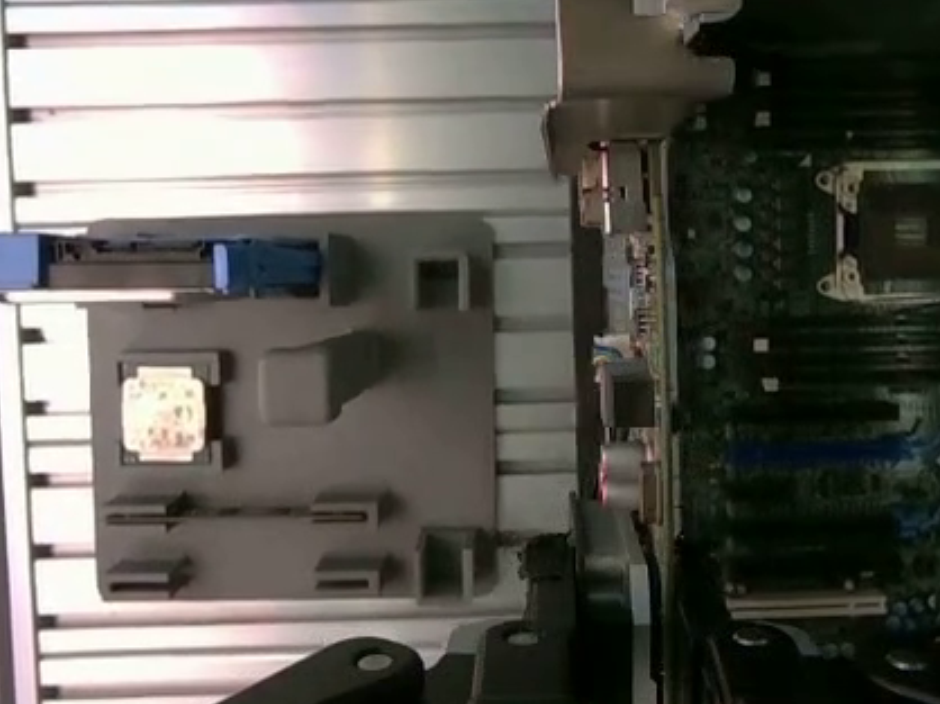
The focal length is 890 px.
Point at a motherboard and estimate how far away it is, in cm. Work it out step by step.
Location: (918, 244)
Opposite edges: (916, 631), (920, 59)
Size in pixels = √((920 − 916)² + (631 − 59)²) = 572 px
True size ≈ 30.6 cm
Depth = focal length × true size ÷ size in pixels = 890 × 30.6 ÷ 572 = 47.6 cm
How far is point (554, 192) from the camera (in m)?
0.484
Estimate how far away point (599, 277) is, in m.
0.468
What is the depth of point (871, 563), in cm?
47.6
